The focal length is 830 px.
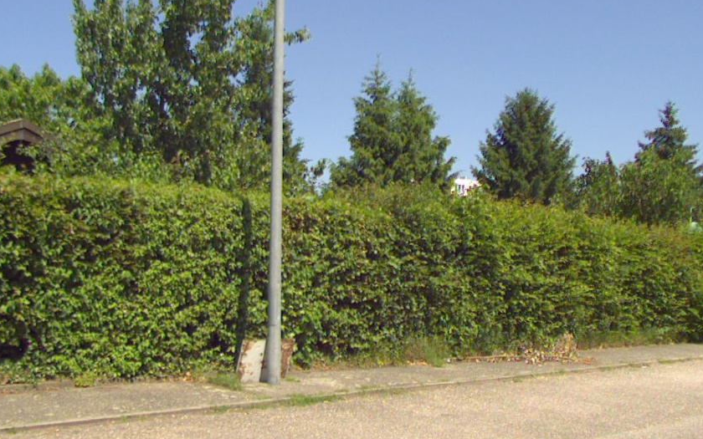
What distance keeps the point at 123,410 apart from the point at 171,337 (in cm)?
221

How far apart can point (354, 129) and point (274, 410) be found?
1304 inches

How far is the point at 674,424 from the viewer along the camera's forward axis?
27.8ft

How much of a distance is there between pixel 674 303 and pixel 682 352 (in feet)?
9.46

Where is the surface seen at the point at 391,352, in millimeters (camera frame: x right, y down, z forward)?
(550, 1807, 11746)

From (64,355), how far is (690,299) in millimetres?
14196

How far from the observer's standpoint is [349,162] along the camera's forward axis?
39.3 m

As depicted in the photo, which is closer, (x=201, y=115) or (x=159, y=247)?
(x=159, y=247)

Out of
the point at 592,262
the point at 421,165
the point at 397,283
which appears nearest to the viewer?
the point at 397,283

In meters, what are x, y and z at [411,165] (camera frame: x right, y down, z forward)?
(2.57, -2.30, 37.45)

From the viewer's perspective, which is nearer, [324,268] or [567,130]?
[324,268]

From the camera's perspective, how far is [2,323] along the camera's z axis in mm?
8036

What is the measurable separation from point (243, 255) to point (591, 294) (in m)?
8.00

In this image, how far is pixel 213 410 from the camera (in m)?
7.67

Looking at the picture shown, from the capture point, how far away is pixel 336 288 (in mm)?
11080

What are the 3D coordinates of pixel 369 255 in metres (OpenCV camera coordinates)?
(0.23, 0.48, 11.53)

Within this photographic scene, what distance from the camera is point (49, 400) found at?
24.5 feet

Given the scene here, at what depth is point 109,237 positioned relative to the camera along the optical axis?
352 inches

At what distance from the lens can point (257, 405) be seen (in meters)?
8.11

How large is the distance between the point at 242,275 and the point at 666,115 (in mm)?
50502

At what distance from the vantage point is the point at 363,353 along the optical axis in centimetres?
1142

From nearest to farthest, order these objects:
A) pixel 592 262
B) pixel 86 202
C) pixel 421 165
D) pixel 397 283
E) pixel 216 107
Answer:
pixel 86 202 < pixel 397 283 < pixel 216 107 < pixel 592 262 < pixel 421 165

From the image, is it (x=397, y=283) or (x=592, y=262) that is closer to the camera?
(x=397, y=283)
